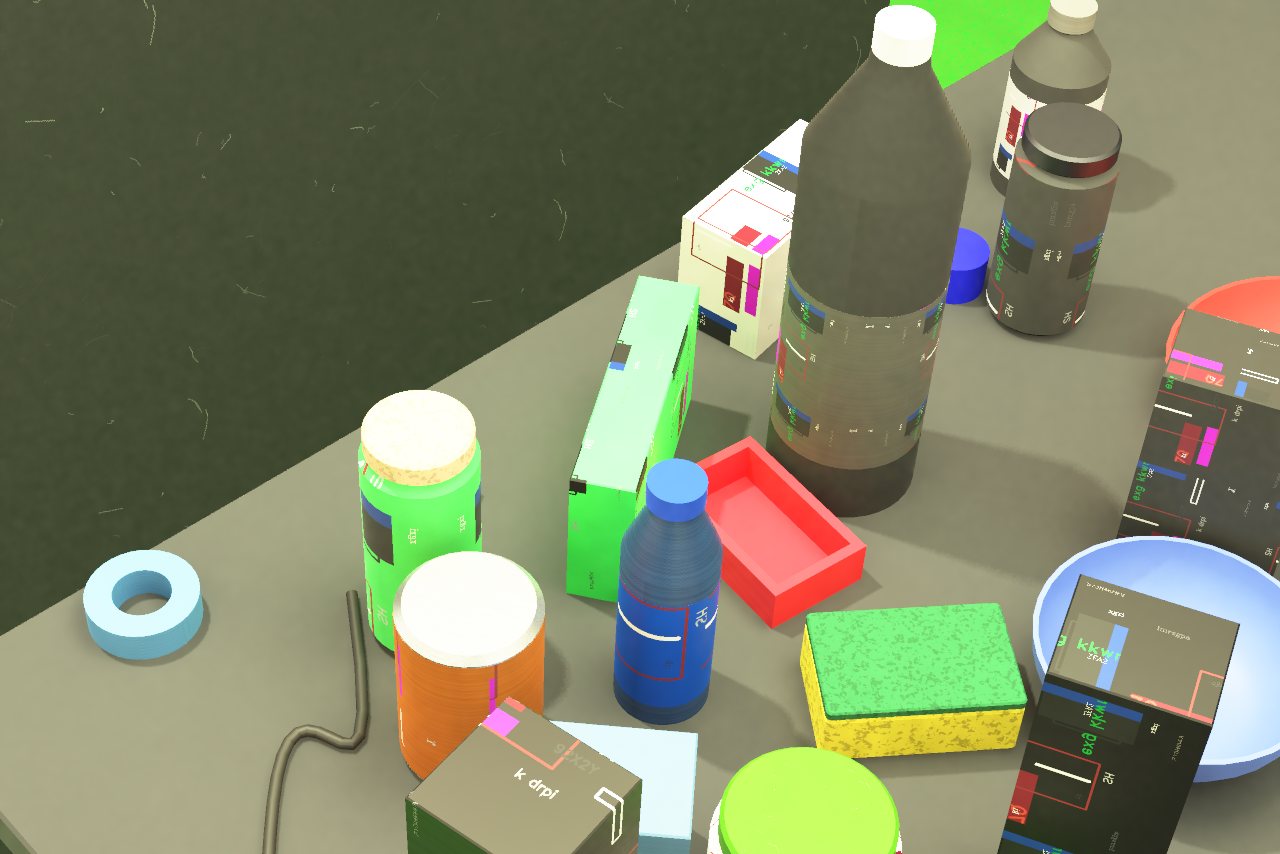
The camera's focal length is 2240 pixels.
Query: Camera-to-point at 1072,575 range?
A) 2.22 m
B) 1.21 m
C) 4.07 m
D) 0.66 m
Result: B
Query: Could you estimate how far the can at 463,650 is from the camera?
A) 1.07 m
B) 1.91 m
C) 3.41 m
D) 0.60 m
Result: A
Query: Could you estimate how far the point at 625,365 is from the camera?
A) 0.69 m
B) 1.24 m
C) 2.22 m
D) 0.39 m
Result: B
Query: Estimate the distance between the camera and the bottle at 668,598.
A) 1.11 m
B) 0.23 m
C) 2.43 m
D) 0.50 m
Result: A
Query: Which of the point at 599,397 and the point at 667,268 is the camera farther from?
A) the point at 667,268
B) the point at 599,397
Result: A
Query: Work out how far the point at 667,268 is from the point at 184,641.
A) 0.69 m
B) 0.41 m
C) 0.25 m
D) 1.15 m
Result: B
